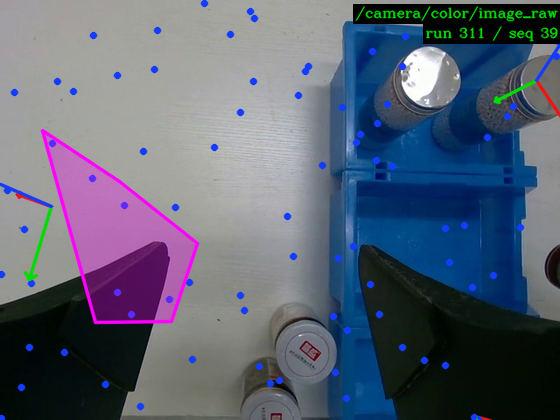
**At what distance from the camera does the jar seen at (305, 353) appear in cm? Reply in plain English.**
I'd estimate 33.9 centimetres.

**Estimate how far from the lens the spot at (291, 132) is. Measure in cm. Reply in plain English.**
About 44.7 centimetres.

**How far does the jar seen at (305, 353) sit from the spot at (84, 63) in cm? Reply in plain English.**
Close to 43.6 centimetres.

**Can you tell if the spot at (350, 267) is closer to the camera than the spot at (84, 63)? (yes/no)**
yes

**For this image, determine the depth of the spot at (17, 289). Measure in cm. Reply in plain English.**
41.2 centimetres or so.

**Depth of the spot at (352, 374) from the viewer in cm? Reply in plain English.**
Approximately 32.6 centimetres.

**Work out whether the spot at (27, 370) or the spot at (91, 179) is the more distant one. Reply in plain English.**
I think the spot at (91, 179).

